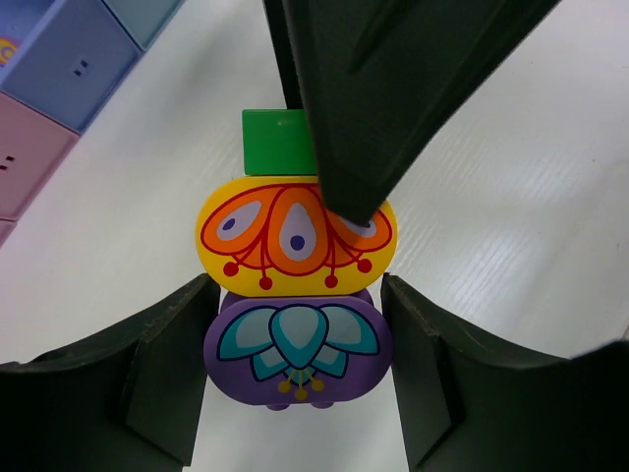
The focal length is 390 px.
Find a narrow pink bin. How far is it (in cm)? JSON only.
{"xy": [35, 143], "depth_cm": 24.0}
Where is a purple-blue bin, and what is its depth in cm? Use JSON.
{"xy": [75, 53], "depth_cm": 22.5}
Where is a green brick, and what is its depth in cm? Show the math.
Location: (276, 135)
Edge pixels: (279, 110), (279, 174)
Span in the image = 174 - 110 = 64 px
Physical span ≈ 1.8 cm
Distance = focal length * physical span / span in the image = 390 * 1.8 / 64 = 11.0 cm
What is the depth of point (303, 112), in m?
0.112
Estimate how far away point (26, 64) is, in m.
0.202
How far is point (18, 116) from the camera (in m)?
0.216
